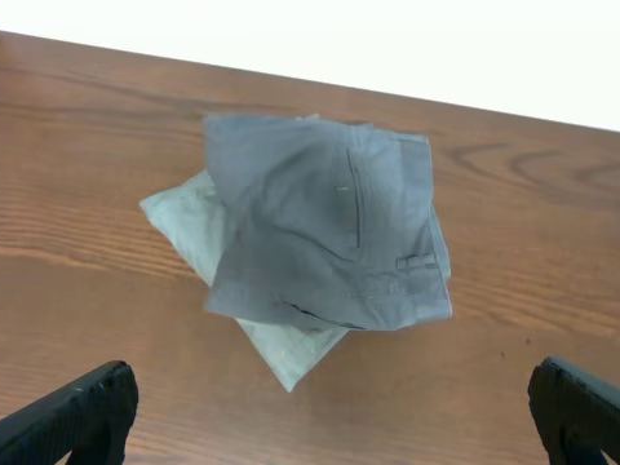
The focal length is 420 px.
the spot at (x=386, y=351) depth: 47.9 centimetres.
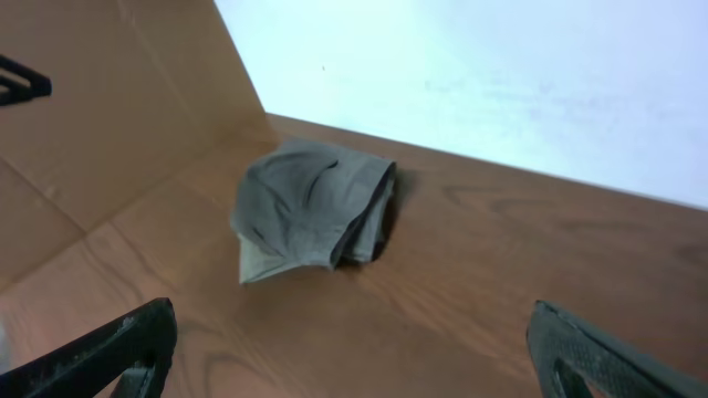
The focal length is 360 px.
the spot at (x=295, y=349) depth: 49.9 centimetres.
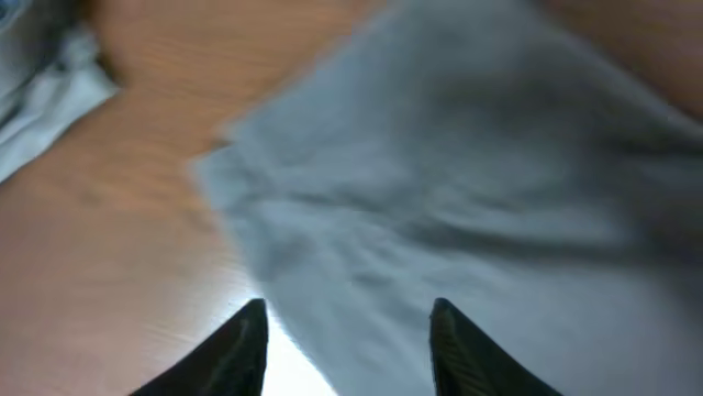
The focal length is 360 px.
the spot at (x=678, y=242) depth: 23.0 centimetres.
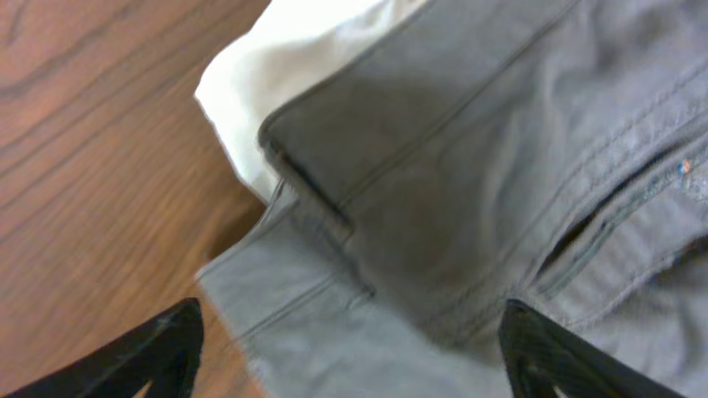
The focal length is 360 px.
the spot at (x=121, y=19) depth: 20.9 centimetres.
